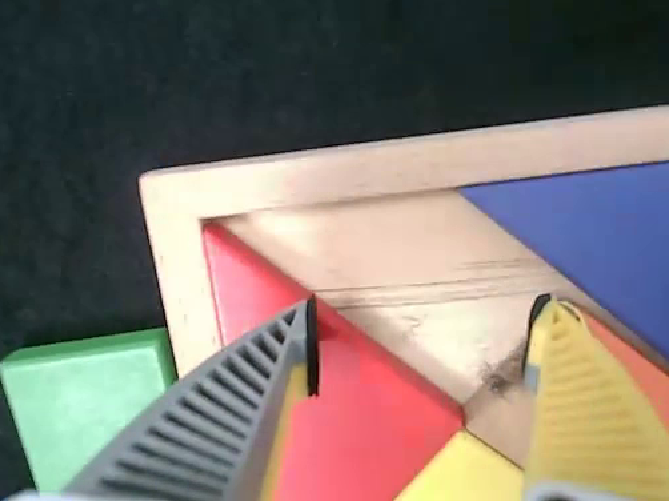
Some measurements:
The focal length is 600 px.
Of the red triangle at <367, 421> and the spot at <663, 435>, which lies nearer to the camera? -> spot at <663, 435>
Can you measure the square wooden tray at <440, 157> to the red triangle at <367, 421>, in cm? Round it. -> 6
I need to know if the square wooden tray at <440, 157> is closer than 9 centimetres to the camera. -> no
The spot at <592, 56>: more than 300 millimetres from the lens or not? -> no
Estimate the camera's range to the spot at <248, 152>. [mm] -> 120
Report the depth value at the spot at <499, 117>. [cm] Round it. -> 12
